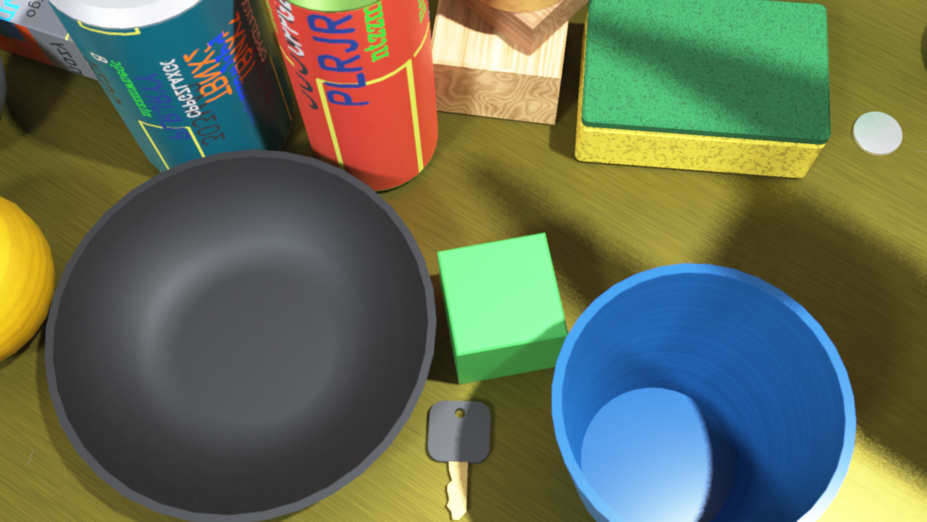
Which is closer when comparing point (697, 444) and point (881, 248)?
point (697, 444)

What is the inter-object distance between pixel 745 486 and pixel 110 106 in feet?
0.986

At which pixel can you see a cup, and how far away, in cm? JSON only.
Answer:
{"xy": [702, 402], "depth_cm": 39.9}

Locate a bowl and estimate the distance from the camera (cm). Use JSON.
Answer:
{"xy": [240, 336], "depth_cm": 41.4}

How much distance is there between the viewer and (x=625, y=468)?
0.393m

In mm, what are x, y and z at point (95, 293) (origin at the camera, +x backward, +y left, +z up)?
(-402, 139, -12)

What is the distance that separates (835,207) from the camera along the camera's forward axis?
0.434m

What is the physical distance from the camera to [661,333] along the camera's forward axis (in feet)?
1.191

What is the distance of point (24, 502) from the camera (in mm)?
395

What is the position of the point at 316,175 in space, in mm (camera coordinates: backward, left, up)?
(-411, 57, 33)

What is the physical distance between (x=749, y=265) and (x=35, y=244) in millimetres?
273

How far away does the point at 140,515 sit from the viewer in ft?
1.290

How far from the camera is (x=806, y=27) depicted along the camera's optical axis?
0.424 metres

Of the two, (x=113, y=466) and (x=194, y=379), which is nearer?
(x=113, y=466)

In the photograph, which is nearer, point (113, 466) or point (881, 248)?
point (113, 466)

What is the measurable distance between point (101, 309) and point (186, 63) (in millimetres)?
107

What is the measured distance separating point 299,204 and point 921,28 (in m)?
0.279

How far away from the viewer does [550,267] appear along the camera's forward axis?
1.258 feet

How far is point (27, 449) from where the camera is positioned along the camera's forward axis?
0.403 metres
